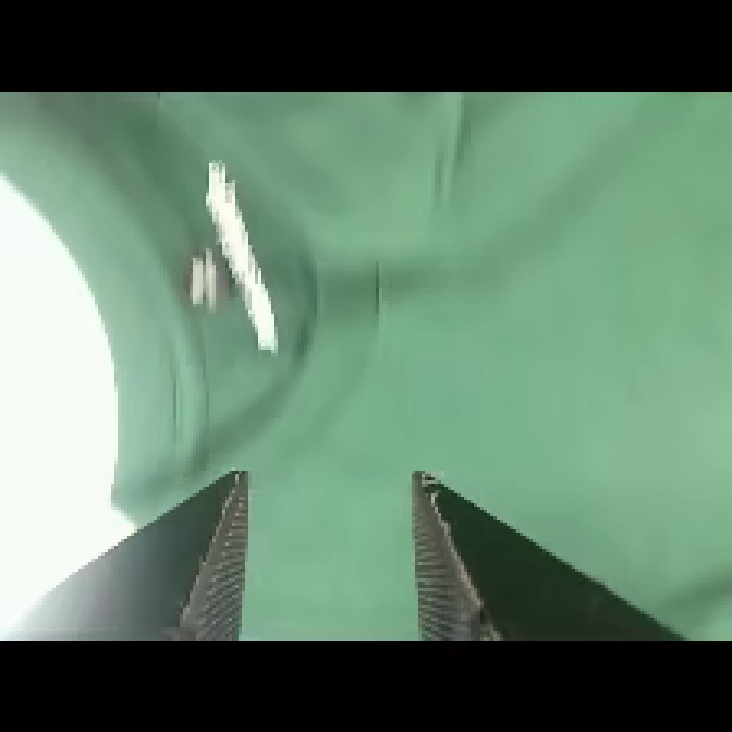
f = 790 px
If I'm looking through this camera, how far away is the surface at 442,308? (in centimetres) Looks like 27.2 cm.
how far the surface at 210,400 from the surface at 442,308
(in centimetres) Straight line: 8.6 cm.
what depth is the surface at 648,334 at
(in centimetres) Looks like 29.5 cm.
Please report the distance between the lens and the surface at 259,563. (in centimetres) Estimated at 30.4 cm.
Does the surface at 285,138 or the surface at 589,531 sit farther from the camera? I'd go with the surface at 589,531.
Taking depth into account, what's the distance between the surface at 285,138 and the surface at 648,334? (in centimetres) Around 15.5 cm.
